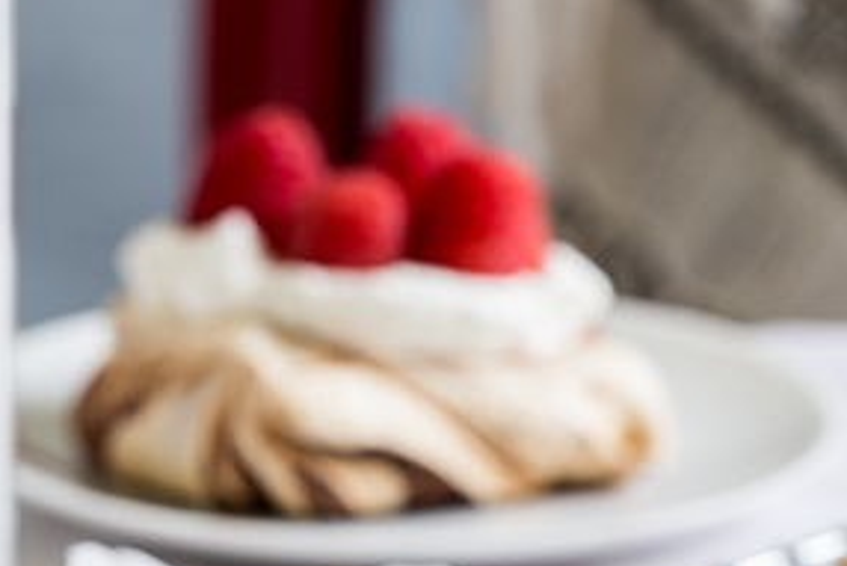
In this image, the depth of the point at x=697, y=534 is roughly 88.1cm.
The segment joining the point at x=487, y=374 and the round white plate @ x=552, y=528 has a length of 3.6cm.
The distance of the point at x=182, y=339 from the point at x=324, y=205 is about 3.7cm.
